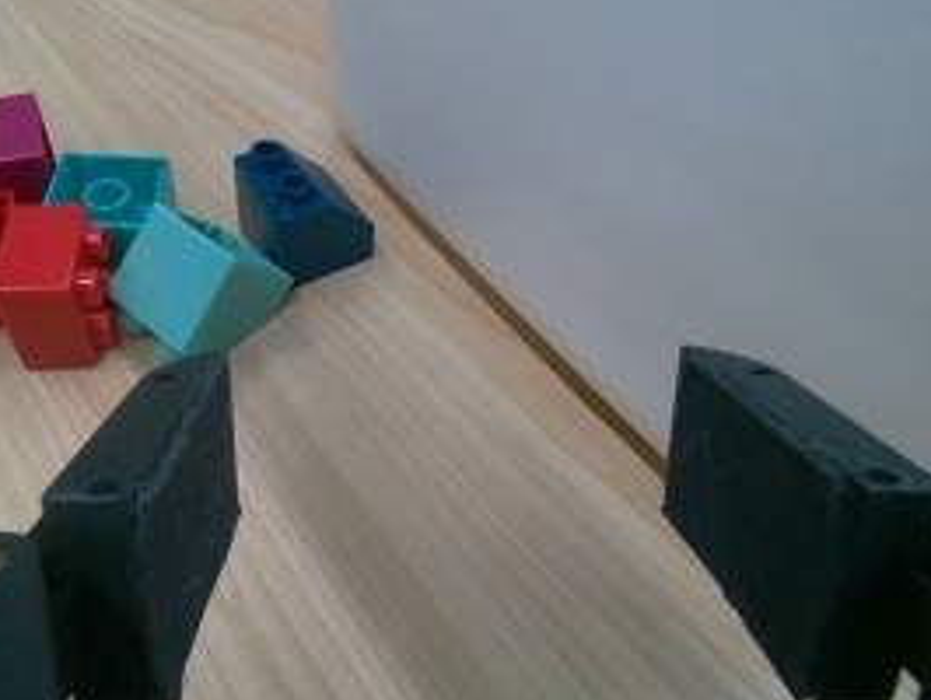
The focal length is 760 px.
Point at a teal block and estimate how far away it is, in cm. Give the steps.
Pixel: (197, 285)
Endpoints: (129, 253), (255, 329)
Size in pixels = sqrt((255 - 129)^2 + (329 - 253)^2) = 147 px
Real size: about 3.9 cm
Distance from the camera = focal length * real size / size in pixels = 760 * 3.9 / 147 = 20.2 cm
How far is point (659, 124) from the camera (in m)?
0.15
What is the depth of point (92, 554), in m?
0.07
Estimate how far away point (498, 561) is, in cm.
18.1
